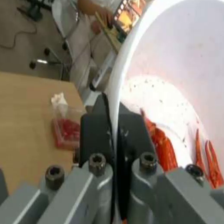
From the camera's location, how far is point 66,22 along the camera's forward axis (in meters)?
1.954

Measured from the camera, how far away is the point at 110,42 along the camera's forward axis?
1442mm

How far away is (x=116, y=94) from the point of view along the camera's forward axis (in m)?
0.126

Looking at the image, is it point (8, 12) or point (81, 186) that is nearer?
point (81, 186)

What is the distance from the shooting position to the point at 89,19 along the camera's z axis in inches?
74.15

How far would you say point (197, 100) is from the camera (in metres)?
0.232

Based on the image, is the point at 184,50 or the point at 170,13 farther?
the point at 184,50

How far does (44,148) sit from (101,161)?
1.806 ft

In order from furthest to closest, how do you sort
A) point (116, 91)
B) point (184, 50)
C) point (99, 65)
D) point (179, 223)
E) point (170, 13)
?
point (99, 65) → point (184, 50) → point (170, 13) → point (116, 91) → point (179, 223)

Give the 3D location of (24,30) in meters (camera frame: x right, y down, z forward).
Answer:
(-1.050, -0.737, 2.454)

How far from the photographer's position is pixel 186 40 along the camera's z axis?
0.198m

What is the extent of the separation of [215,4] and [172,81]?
0.066 meters

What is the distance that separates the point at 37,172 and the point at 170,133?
43.0cm

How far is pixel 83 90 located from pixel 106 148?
1.810 meters

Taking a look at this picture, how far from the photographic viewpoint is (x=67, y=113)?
687mm

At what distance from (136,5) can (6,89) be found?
969 millimetres

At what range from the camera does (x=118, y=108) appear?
12.9cm

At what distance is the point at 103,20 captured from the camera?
1623 mm

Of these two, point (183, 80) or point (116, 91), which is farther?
point (183, 80)

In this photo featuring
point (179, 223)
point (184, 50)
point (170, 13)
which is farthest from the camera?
point (184, 50)

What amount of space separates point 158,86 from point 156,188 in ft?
0.455

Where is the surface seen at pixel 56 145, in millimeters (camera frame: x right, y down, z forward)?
(-171, 79, 646)

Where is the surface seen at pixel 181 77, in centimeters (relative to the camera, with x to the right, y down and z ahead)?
(7.0, -2.7, 22.3)
